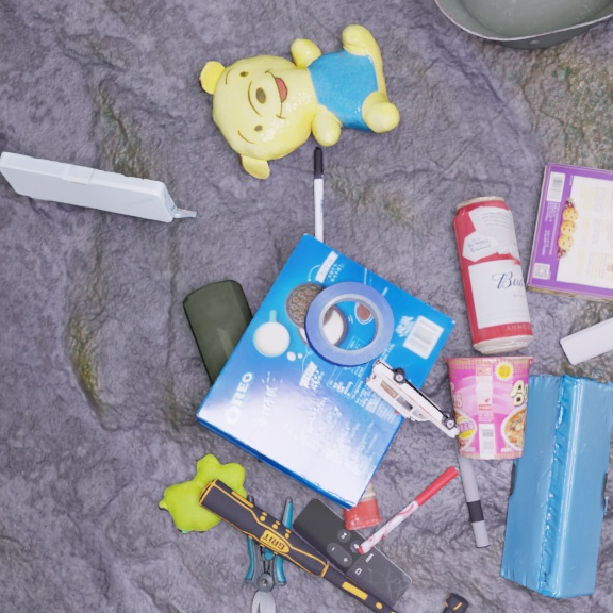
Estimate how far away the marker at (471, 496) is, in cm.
109.0
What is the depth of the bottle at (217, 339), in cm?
111.3
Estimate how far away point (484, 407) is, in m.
1.014
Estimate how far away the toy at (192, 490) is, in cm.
112.2
